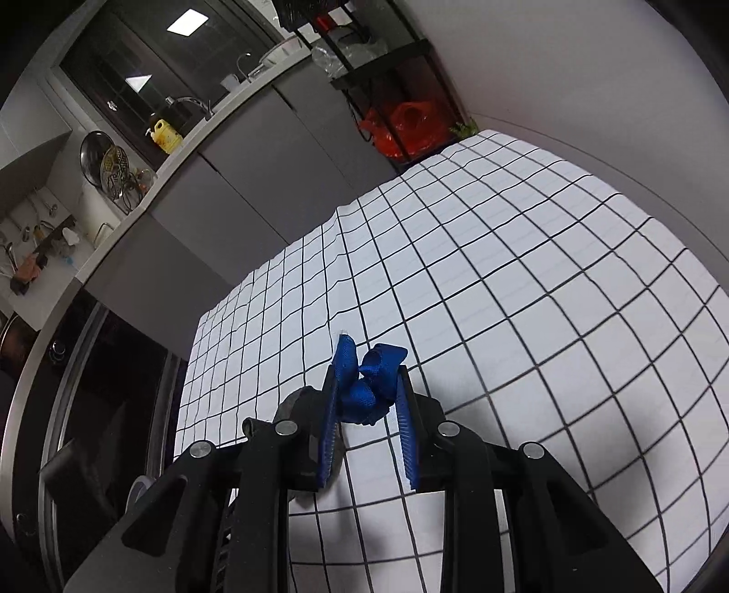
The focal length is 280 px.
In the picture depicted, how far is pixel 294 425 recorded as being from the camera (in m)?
0.076

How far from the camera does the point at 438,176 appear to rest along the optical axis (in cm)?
35.1

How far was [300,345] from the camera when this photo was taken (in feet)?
1.000

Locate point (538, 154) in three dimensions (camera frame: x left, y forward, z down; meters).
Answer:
(-0.221, 0.269, -0.201)

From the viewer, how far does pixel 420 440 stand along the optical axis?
7.3 centimetres

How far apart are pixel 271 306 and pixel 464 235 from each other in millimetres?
276

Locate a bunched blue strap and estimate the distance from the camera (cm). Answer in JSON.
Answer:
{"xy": [367, 383], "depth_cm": 11.4}

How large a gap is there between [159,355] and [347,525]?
2.680ft

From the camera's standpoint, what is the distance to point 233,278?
3.890 feet

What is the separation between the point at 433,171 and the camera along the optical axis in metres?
0.363

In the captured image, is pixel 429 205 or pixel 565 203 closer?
pixel 565 203

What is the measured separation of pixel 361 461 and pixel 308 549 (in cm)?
9.6

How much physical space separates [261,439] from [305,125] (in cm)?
101.0

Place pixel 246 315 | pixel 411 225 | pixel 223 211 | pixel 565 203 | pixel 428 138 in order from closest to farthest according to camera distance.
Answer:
pixel 565 203 → pixel 411 225 → pixel 246 315 → pixel 428 138 → pixel 223 211

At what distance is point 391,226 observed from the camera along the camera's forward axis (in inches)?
13.39

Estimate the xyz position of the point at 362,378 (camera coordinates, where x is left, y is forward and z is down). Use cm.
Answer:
(0.2, 11.8, 2.9)

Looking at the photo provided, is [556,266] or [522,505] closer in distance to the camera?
[522,505]

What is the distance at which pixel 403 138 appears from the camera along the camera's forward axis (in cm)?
58.2
